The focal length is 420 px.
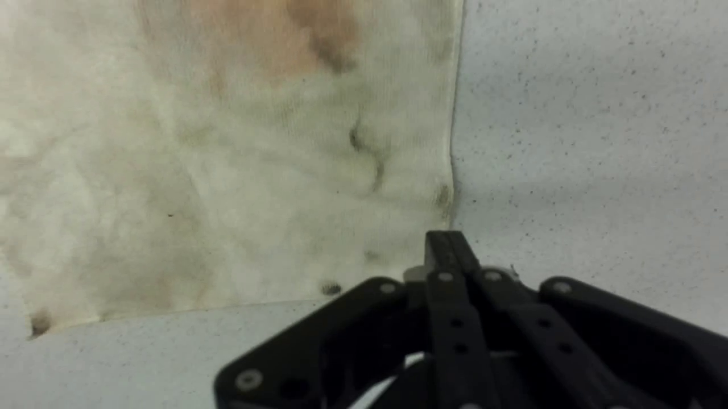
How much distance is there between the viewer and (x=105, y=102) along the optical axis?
23.2 centimetres

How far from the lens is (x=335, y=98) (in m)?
0.235

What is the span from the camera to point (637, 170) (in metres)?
0.281

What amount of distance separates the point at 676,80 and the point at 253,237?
0.281 metres

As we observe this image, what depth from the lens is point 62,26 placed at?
0.212 m

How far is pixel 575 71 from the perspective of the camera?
0.240m

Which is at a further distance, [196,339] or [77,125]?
[196,339]

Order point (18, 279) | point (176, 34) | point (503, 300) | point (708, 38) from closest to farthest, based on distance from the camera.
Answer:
point (503, 300) → point (176, 34) → point (708, 38) → point (18, 279)

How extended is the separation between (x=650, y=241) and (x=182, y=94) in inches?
13.36

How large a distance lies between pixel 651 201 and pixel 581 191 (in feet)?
0.184

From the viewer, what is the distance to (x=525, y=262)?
1.035 feet

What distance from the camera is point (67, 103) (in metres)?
0.232

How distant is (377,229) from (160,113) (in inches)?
5.91

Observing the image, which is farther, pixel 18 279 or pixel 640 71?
pixel 18 279

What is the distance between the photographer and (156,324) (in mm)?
320

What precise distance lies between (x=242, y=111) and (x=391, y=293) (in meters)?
0.161

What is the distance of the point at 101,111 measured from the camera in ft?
0.770

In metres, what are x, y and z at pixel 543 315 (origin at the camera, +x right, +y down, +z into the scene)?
(0.043, 0.026, 0.100)

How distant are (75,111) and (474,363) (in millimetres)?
253

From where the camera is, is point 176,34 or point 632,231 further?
point 632,231

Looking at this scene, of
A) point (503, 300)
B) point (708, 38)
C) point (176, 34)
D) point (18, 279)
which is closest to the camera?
point (503, 300)

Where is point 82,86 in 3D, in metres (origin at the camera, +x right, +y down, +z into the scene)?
(-0.154, -0.066, 0.228)

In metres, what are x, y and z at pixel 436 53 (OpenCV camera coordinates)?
(0.039, -0.083, 0.228)
